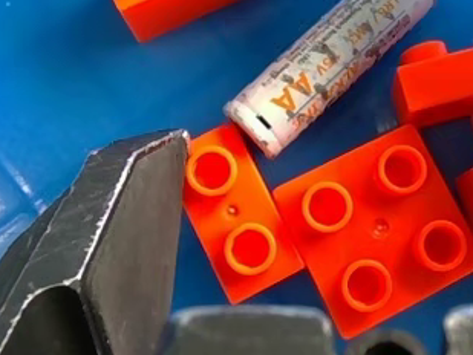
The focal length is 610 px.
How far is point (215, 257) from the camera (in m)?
0.110
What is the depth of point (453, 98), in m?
0.112
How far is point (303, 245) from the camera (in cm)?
10.9
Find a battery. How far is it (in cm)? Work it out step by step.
Location: (326, 78)
Endpoints: (311, 28), (357, 78)
Span in pixels = √((357 - 311)² + (78 - 28)²) = 68 px
Physical span ≈ 1.3 cm
Distance = focal length × physical span / span in pixels = 610 × 1.3 / 68 = 11.7 cm
